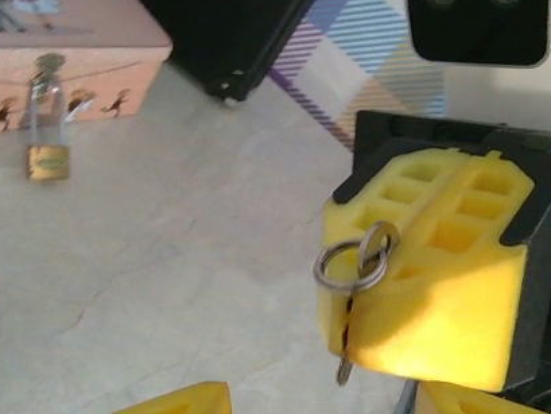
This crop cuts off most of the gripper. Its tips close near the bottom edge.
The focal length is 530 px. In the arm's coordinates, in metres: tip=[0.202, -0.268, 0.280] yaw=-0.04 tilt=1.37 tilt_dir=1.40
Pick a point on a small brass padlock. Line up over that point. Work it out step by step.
Small brass padlock: pixel (47, 161)
Going straight down, the gripper lands: below the image
Error right in the image ≈ -0.101 m
Error up in the image ≈ 0.288 m
Image right, in the arm's axes = (cos(yaw), sin(yaw)) = (cos(-0.04), sin(-0.04)) = (0.999, -0.040)
Image up, in the arm's axes = (-sin(yaw), cos(yaw)) = (0.040, 0.999)
Move = error right * image right + error up * image up = -0.101 * (0.999, -0.040) + 0.288 * (0.040, 0.999) = (-0.089, 0.292) m
New position = tip + move = (0.202, -0.268) + (-0.089, 0.292) = (0.113, 0.024) m
Length of the move = sqrt((-0.089)^2 + 0.292^2) = 0.305 m
Lined up to begin with (within 0.02 m)? 0.305 >= 0.02, so no
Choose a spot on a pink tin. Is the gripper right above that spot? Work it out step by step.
Pink tin: pixel (18, 14)
Going straight down, the gripper lands: below the image
Error right in the image ≈ -0.163 m
Error up in the image ≈ 0.346 m
Image right, in the arm's axes = (cos(yaw), sin(yaw)) = (cos(-0.04), sin(-0.04)) = (0.999, -0.040)
Image up, in the arm's axes = (-sin(yaw), cos(yaw)) = (0.040, 0.999)
Move = error right * image right + error up * image up = -0.163 * (0.999, -0.040) + 0.346 * (0.040, 0.999) = (-0.149, 0.352) m
New position = tip + move = (0.202, -0.268) + (-0.149, 0.352) = (0.053, 0.084) m
Length of the move = sqrt((-0.149)^2 + 0.352^2) = 0.382 m
Lined up (within 0.02 m)? 0.382 >= 0.02, so no
